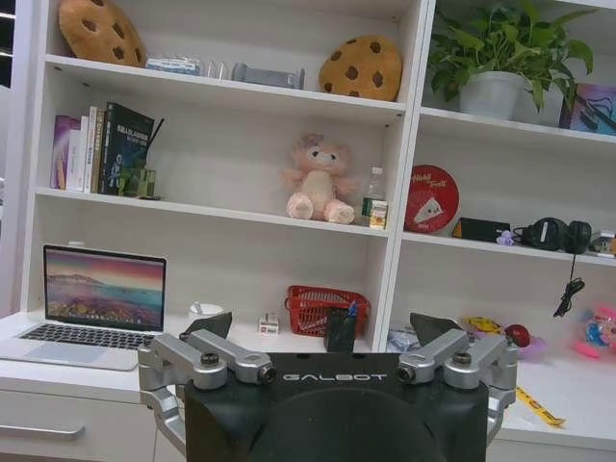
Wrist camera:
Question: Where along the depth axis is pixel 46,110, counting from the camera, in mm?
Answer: Approximately 993mm.

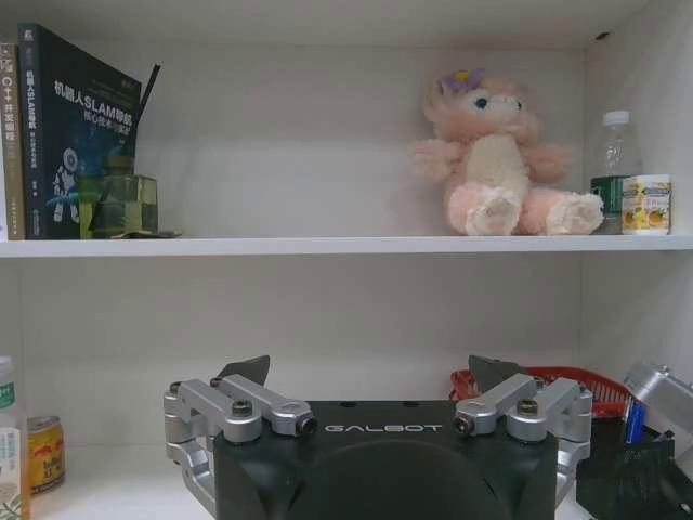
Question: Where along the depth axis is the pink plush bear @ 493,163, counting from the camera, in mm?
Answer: Approximately 610mm.

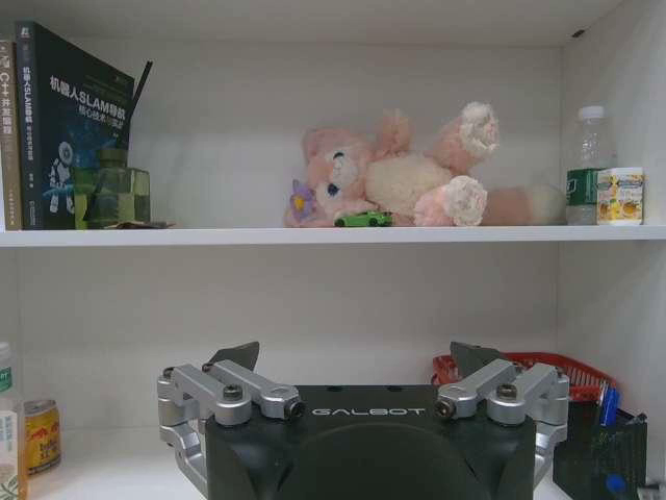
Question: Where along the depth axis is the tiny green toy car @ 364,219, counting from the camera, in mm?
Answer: Approximately 555mm.

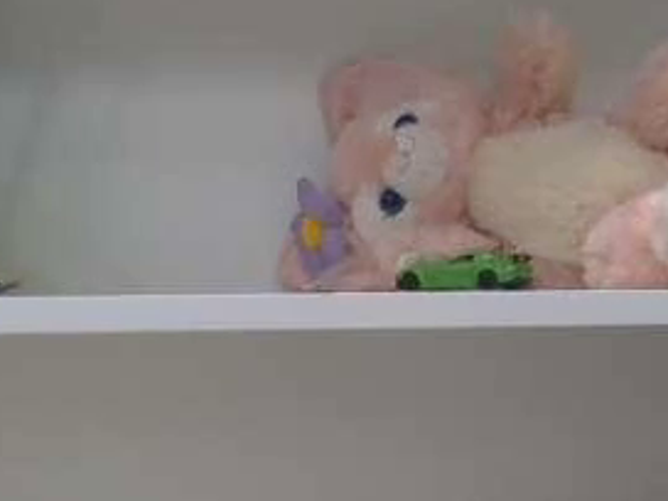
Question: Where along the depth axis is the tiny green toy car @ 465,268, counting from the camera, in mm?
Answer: Approximately 556mm.

